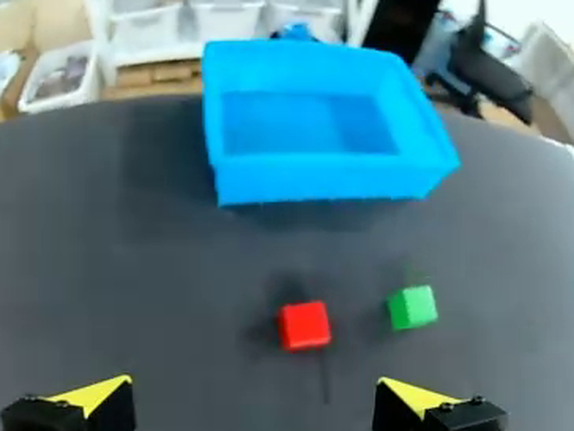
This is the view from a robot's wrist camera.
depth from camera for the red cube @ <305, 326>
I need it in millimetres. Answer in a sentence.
I'd say 232 millimeters.
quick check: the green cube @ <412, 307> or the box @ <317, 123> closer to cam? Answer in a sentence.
The green cube is in front.
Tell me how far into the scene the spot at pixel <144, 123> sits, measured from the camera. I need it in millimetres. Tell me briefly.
Depth: 332 millimeters.
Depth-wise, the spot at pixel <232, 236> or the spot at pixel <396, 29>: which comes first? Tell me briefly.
Looks like the spot at pixel <232, 236>.
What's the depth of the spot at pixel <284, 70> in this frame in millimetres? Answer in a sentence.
The camera is 356 millimeters from the spot at pixel <284, 70>.
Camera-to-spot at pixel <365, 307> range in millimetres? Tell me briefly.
Maybe 278 millimeters.
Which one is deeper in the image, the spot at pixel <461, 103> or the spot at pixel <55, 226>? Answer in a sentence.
I think the spot at pixel <461, 103>.
